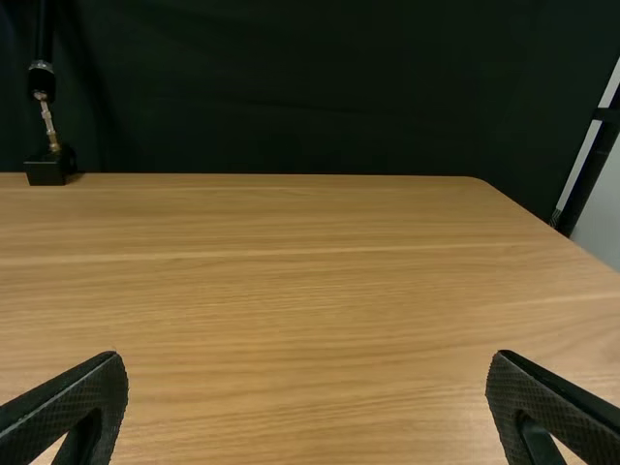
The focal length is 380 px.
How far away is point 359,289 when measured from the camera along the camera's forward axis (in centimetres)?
37.8

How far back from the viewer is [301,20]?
578 millimetres

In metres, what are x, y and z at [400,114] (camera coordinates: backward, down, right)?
(-0.663, -0.211, 0.171)

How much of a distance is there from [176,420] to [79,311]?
0.14 m

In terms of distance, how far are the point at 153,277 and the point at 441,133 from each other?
1.835 ft

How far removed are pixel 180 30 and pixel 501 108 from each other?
0.56 meters

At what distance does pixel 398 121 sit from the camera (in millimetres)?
669

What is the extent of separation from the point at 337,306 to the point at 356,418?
0.11 m

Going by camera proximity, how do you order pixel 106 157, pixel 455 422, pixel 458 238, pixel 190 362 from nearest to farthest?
1. pixel 455 422
2. pixel 190 362
3. pixel 458 238
4. pixel 106 157

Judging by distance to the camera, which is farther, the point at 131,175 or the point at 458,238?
the point at 131,175

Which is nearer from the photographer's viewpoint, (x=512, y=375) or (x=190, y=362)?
(x=512, y=375)

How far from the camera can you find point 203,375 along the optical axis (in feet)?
0.91

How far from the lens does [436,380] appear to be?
0.29 metres

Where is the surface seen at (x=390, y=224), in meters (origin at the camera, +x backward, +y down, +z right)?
(-0.501, -0.013, 0.116)

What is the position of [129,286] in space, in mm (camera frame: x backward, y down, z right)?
(-355, 49, -165)

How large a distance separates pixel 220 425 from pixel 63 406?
0.20 meters

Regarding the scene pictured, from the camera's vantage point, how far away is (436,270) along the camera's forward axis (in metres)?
0.42

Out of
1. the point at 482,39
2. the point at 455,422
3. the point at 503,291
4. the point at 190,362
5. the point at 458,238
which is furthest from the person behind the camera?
the point at 482,39

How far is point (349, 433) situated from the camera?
247 mm

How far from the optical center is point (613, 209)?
76.1cm

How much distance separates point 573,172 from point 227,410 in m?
0.82

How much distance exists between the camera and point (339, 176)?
24.78 inches

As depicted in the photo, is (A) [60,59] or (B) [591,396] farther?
(A) [60,59]
